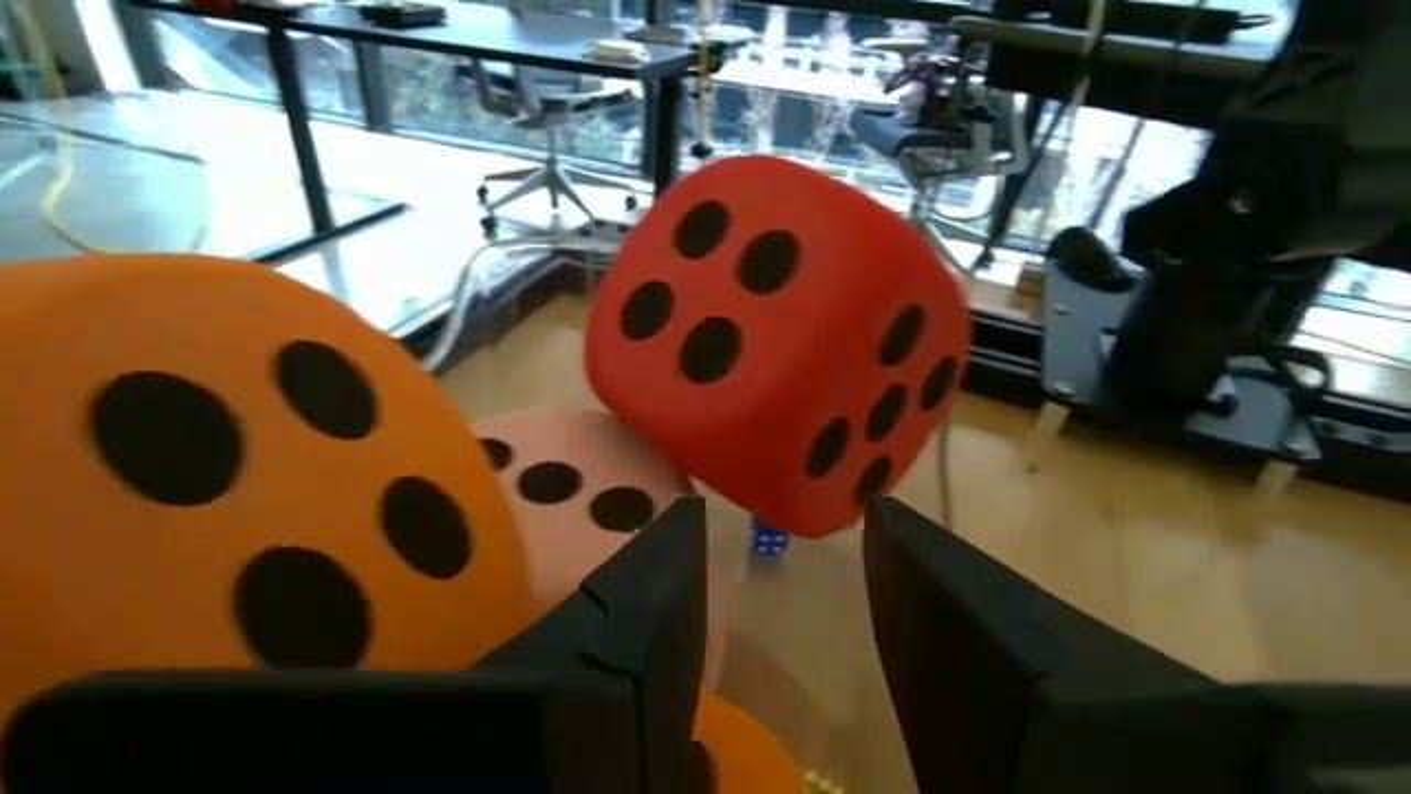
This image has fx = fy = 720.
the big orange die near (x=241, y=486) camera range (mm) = 87
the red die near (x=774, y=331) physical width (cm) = 10
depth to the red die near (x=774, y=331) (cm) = 17
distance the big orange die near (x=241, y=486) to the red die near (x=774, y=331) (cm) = 11
